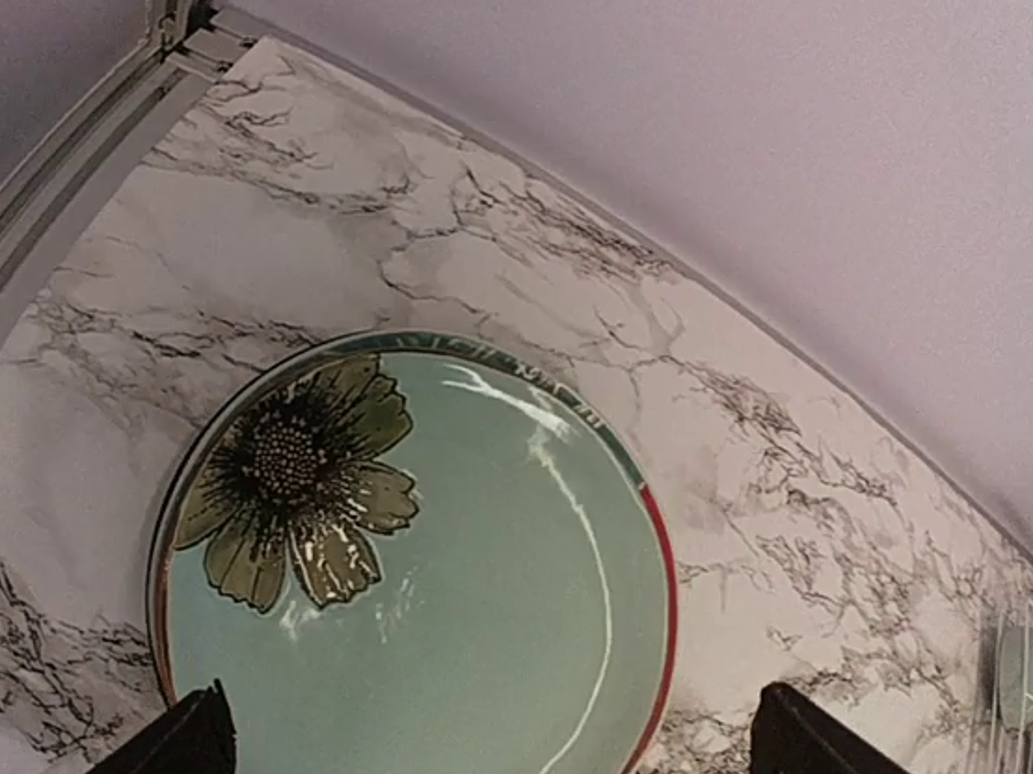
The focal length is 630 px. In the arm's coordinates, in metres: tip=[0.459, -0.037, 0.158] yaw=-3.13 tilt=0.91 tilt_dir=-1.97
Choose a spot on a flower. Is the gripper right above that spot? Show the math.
Flower: at (289, 479)
Where the gripper would land: (329, 683)
Error right in the image ≈ -0.018 m
Error up in the image ≈ 0.069 m
Image right, in the arm's axes = (cos(yaw), sin(yaw)) = (cos(-3.13), sin(-3.13)) = (-1.000, -0.012)
Image up, in the arm's axes = (-sin(yaw), cos(yaw)) = (0.012, -1.000)
Move = error right × image right + error up × image up = -0.018 × (-1.000, -0.012) + 0.069 × (0.012, -1.000) = (0.019, -0.069) m
Target = tip + move = (0.459, -0.037) + (0.019, -0.069) = (0.478, -0.106) m
Distance to move = √(0.019² + (-0.069)²) = 0.072 m
Lined up (within 0.02 m)? 0.072 ≥ 0.02, so no
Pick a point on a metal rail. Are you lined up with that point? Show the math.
Metal rail: at (8, 246)
Where the gripper would land: (329, 683)
Error right in the image ≈ -0.159 m
Error up in the image ≈ 0.165 m
Image right, in the arm's axes = (cos(yaw), sin(yaw)) = (cos(-3.13), sin(-3.13)) = (-1.000, -0.012)
Image up, in the arm's axes = (-sin(yaw), cos(yaw)) = (0.012, -1.000)
Move = error right × image right + error up × image up = -0.159 × (-1.000, -0.012) + 0.165 × (0.012, -1.000) = (0.161, -0.163) m
Target = tip + move = (0.459, -0.037) + (0.161, -0.163) = (0.620, -0.200) m
Distance to move = √(0.161² + (-0.163)²) = 0.229 m
Lined up (within 0.02 m)? 0.229 ≥ 0.02, so no
